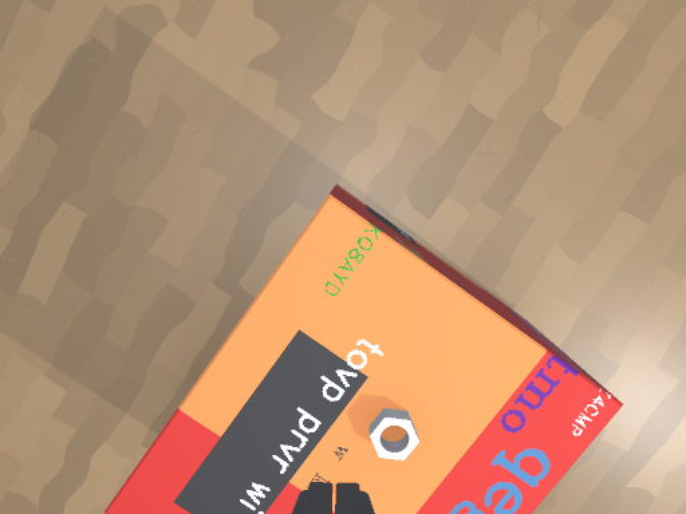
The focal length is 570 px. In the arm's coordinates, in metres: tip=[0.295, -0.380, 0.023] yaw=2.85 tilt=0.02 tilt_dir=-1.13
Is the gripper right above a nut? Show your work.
Nut: pixel (398, 446)
Where the gripper would land: (337, 421)
Gap right in the image: about 0.018 m
Gap up in the image: about -0.006 m
Image right, in the arm's axes = (cos(yaw), sin(yaw)) = (cos(2.85), sin(2.85)) = (-0.958, 0.287)
Image up, in the arm's axes = (-sin(yaw), cos(yaw)) = (-0.287, -0.958)
Move = gap right * image right + gap up * image up = 0.018 * (-0.958, 0.287) + (-0.006) * (-0.287, -0.958) = (-0.016, 0.011) m
Target = tip + move = (0.295, -0.380) + (-0.016, 0.011) = (0.279, -0.369) m
Length of the move = sqrt((-0.016)^2 + 0.011^2) = 0.019 m
Lined up (within 0.02 m)? 0.019 < 0.02, so yes
